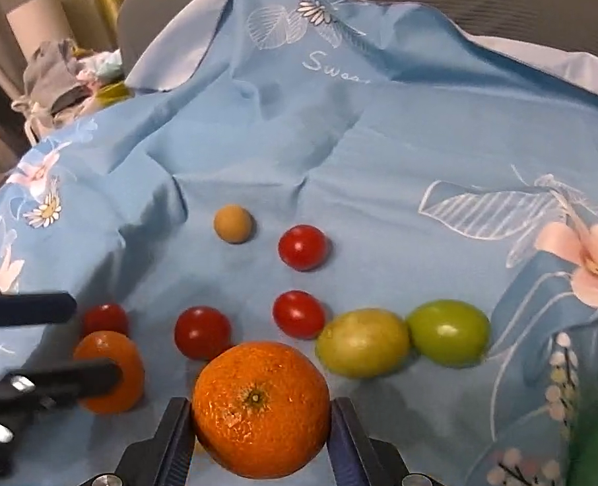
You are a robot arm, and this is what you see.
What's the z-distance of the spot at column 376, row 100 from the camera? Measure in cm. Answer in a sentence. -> The spot at column 376, row 100 lies at roughly 42.6 centimeters from the camera.
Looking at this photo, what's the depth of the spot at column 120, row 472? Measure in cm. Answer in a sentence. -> The estimated depth of the spot at column 120, row 472 from the camera is 7.3 centimeters.
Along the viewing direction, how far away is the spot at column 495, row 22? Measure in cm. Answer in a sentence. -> The spot at column 495, row 22 lies at roughly 40.4 centimeters from the camera.
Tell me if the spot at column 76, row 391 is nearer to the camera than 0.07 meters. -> No
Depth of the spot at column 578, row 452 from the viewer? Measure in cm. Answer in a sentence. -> The estimated depth of the spot at column 578, row 452 from the camera is 11.4 centimeters.
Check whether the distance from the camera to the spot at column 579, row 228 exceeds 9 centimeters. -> Yes
